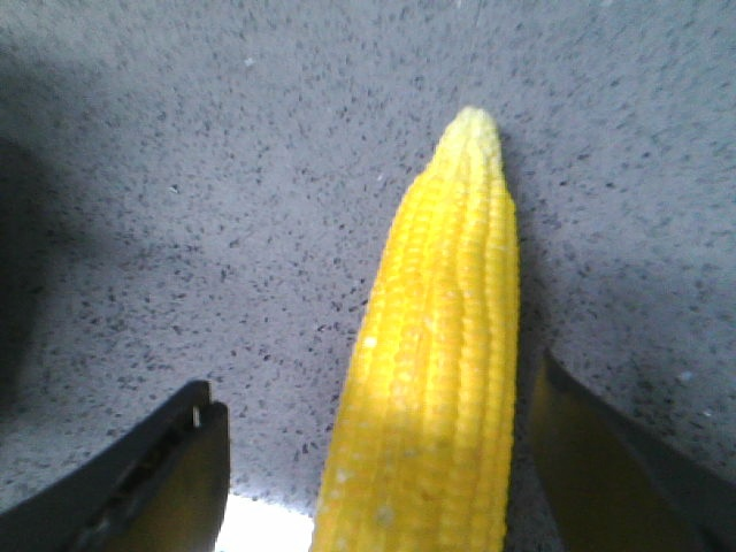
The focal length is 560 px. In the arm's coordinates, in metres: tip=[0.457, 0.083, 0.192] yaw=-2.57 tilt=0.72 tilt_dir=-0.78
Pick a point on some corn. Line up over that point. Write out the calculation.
Corn: at (415, 477)
Going straight down, the gripper lands at: (403, 428)
Offset right in the picture ≈ 0.003 m
Offset up in the picture ≈ -0.012 m
Picture right, in the arm's axes = (cos(yaw), sin(yaw)) = (cos(-2.57), sin(-2.57)) = (-0.841, -0.541)
Picture up, in the arm's axes = (-sin(yaw), cos(yaw)) = (0.541, -0.841)
Move = offset right × picture right + offset up × picture up = 0.003 × (-0.841, -0.541) + (-0.012) × (0.541, -0.841) = (-0.009, 0.008) m
New position = tip + move = (0.457, 0.083) + (-0.009, 0.008) = (0.448, 0.091) m
Distance to move = √((-0.009)² + 0.008²) = 0.012 m
Lined up already (within 0.02 m)? 0.012 < 0.02, so yes
